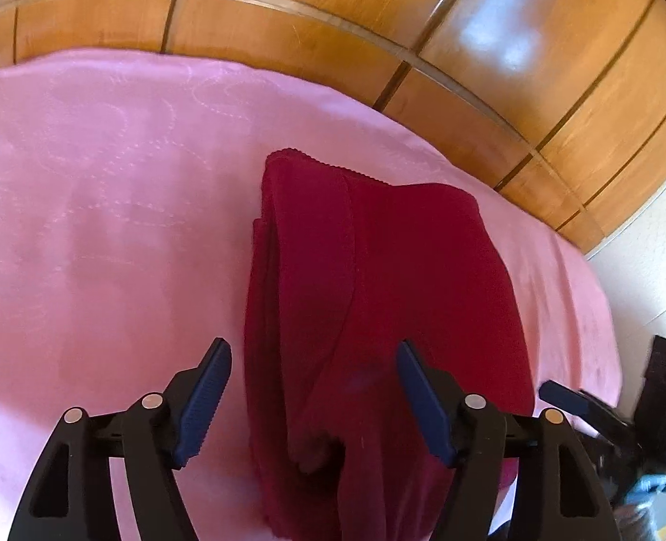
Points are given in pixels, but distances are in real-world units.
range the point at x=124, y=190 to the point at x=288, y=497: 21.4 cm
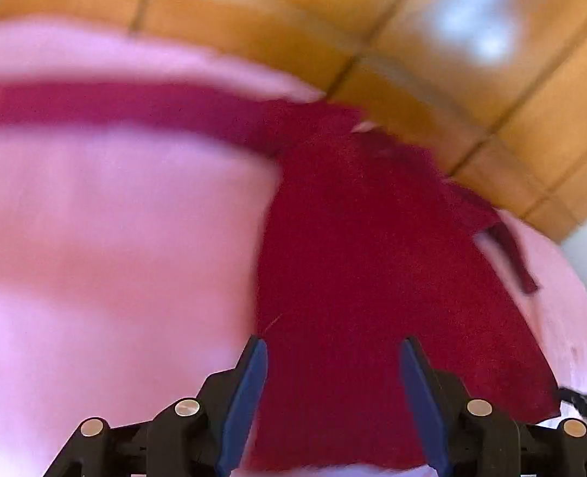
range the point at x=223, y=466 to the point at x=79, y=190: 24.3 cm
